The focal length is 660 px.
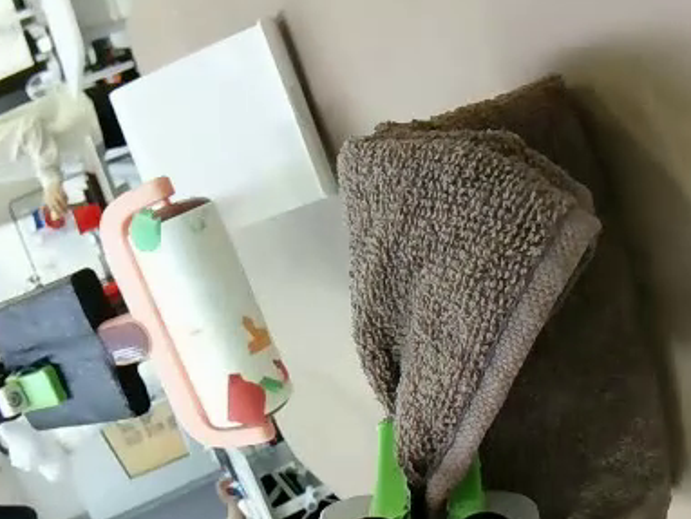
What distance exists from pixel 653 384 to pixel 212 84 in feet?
0.918

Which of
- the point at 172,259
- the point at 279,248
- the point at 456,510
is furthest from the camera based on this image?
the point at 279,248

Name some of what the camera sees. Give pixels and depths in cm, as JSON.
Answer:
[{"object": "towel", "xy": [503, 284], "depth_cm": 11.4}]

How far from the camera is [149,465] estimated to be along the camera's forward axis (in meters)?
2.951

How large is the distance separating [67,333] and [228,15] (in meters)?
0.237

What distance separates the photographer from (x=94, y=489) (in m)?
4.931

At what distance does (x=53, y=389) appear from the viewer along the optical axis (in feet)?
1.011

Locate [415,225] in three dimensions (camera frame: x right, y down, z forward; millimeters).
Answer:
(14, -7, 128)

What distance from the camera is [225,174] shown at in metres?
0.371

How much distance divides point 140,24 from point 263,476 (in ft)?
6.300

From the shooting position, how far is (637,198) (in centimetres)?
17.8

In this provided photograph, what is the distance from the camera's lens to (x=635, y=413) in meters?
0.168

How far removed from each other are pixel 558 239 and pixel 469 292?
19mm

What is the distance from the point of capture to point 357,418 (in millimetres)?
509

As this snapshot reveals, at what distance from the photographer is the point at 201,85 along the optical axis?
1.182ft

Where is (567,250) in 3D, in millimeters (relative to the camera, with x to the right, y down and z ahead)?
(39, -2, 112)

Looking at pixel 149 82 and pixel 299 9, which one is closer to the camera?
pixel 299 9

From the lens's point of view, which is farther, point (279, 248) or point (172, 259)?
point (279, 248)
